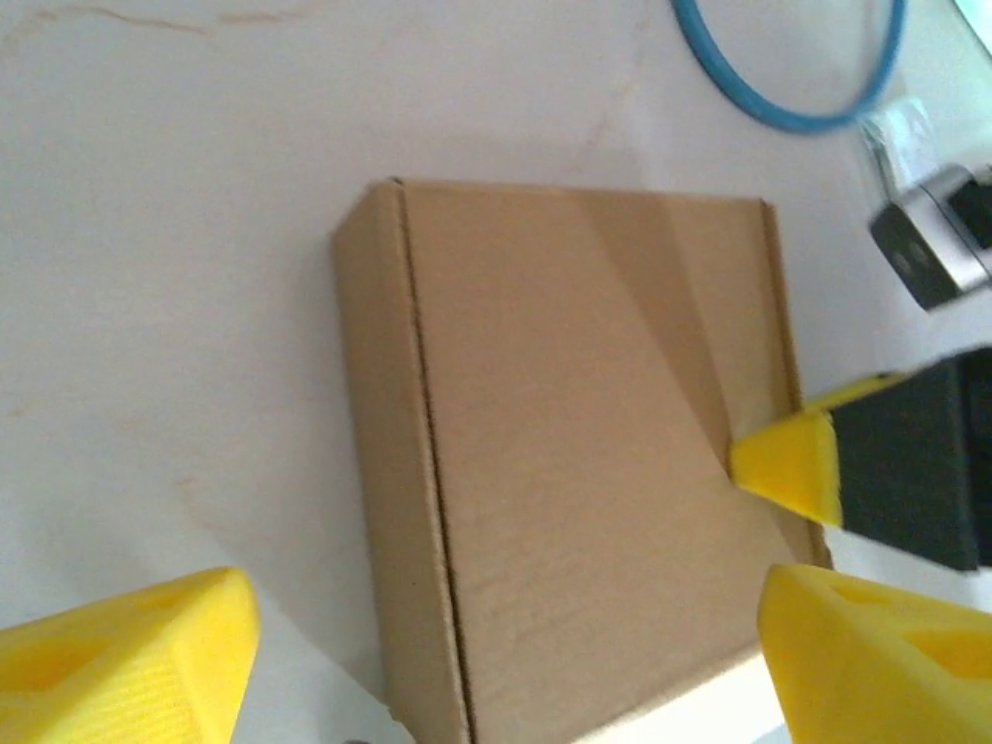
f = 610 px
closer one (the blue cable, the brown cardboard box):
the brown cardboard box
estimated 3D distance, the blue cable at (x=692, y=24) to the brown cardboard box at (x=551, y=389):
8.3 inches
